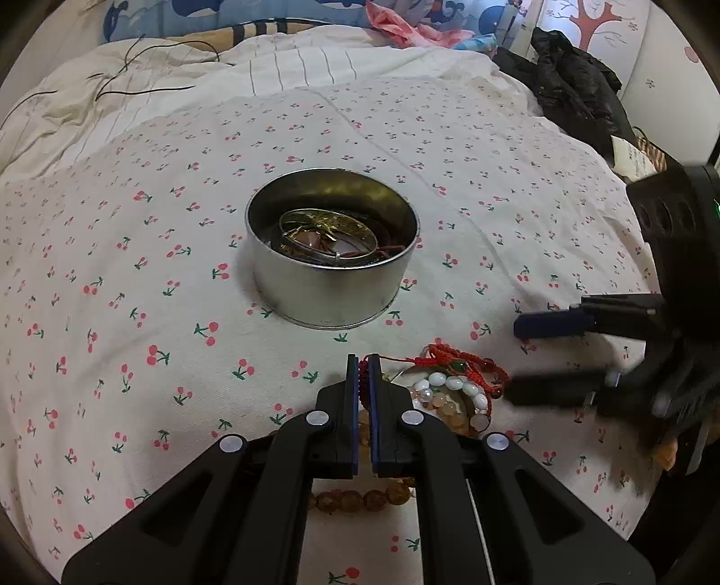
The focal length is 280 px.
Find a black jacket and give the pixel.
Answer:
(572, 90)

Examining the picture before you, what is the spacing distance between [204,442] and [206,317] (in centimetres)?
7.2

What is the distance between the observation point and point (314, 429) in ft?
0.242

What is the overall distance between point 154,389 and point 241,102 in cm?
40.9

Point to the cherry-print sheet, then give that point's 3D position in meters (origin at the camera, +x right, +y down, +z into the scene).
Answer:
(134, 315), at (-0.143, 0.014, 0.135)

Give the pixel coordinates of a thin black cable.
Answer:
(146, 92)

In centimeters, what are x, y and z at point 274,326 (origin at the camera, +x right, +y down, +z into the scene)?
(-4.7, 1.9, 15.1)

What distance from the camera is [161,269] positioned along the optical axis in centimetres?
15.6

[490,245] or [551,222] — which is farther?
[551,222]

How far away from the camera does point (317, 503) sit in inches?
4.06

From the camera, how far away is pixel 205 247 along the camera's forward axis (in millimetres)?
175

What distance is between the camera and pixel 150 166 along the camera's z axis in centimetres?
21.4

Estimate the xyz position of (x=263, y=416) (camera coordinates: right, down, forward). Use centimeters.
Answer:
(-4.8, 6.3, 12.6)

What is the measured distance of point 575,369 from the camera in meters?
0.149

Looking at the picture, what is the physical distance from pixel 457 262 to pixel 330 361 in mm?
119

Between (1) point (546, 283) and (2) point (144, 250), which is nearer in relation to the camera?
(2) point (144, 250)

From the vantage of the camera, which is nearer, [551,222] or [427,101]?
[551,222]

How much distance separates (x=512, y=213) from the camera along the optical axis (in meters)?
0.240

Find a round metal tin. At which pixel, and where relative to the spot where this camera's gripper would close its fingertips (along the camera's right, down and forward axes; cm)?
[333,288], offset (-1.1, -3.7, 0.0)

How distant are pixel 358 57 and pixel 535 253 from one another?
1.940 ft

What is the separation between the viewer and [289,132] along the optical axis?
0.931 feet

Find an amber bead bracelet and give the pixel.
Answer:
(360, 500)

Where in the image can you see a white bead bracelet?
(455,386)
